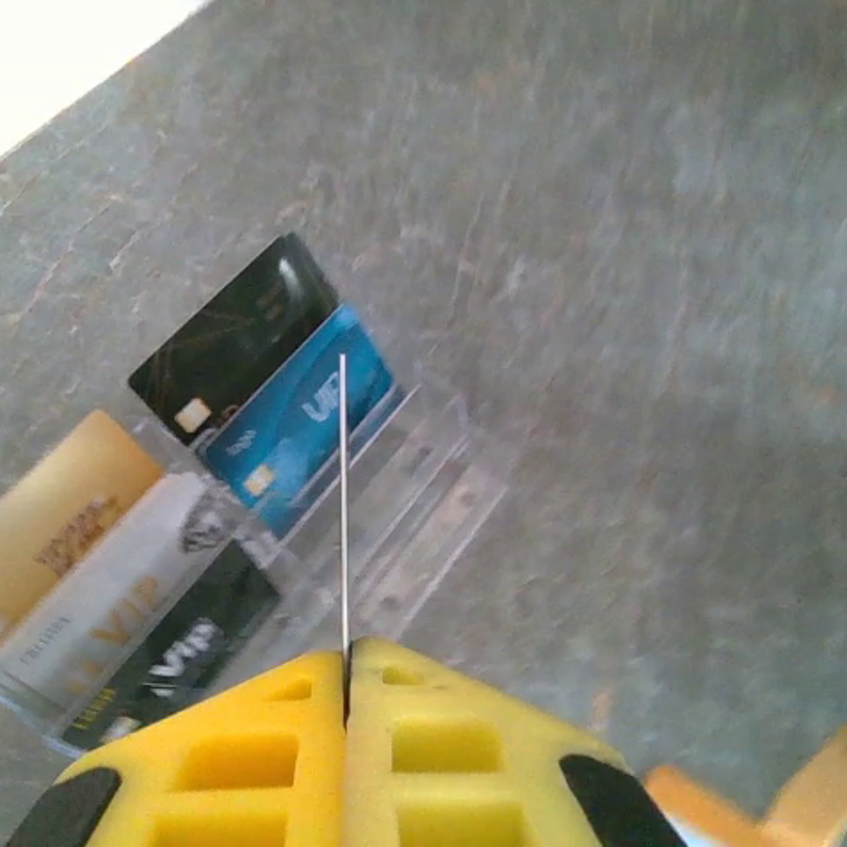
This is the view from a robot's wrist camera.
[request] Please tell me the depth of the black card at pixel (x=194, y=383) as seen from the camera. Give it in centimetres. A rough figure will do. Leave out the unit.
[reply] 26
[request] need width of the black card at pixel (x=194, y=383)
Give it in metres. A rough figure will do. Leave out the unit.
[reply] 0.04
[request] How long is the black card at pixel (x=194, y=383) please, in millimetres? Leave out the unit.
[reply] 87
